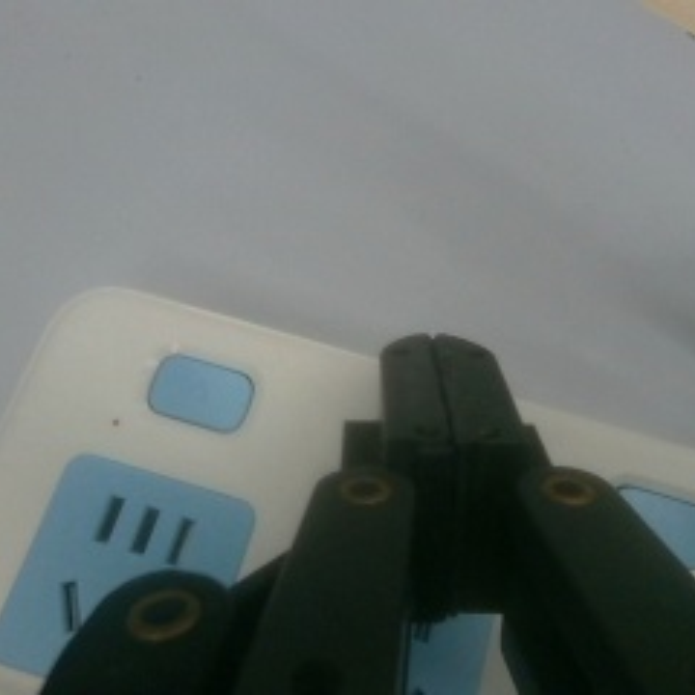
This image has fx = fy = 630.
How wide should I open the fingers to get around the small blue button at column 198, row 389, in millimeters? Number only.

11

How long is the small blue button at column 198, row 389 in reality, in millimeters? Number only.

18

